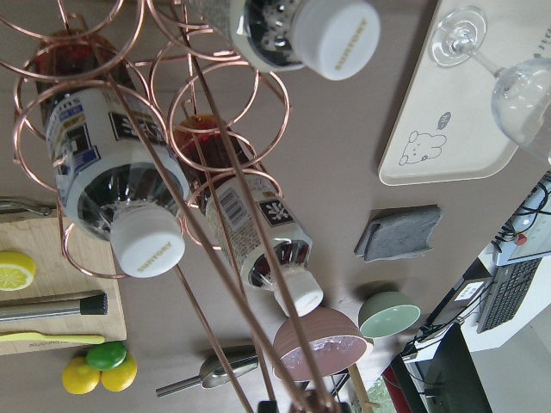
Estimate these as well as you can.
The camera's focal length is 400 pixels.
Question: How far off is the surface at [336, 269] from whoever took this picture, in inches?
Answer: About 29.6 inches.

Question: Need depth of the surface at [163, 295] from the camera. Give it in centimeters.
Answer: The camera is 68.3 centimeters from the surface at [163, 295].

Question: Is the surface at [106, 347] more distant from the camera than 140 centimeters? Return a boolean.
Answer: false

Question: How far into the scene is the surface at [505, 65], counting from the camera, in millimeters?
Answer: I'd say 498 millimeters.

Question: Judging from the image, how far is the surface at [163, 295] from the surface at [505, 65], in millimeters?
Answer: I'd say 609 millimeters.

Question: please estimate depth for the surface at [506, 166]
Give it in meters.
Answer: I'd say 0.646 meters.

